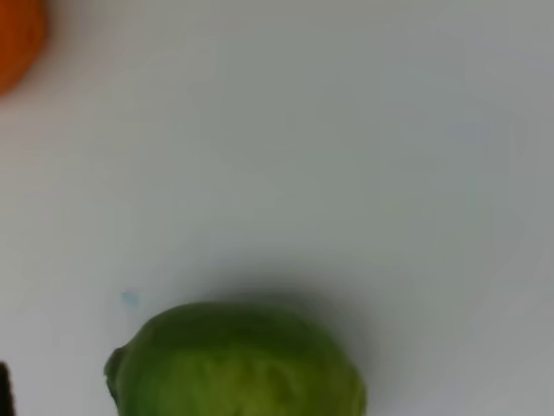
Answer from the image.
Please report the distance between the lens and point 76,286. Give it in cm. Point 76,286 sits about 33.0cm away.
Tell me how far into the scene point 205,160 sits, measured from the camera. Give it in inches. 12.9in.
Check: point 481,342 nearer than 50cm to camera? yes
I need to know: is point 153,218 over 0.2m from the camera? yes
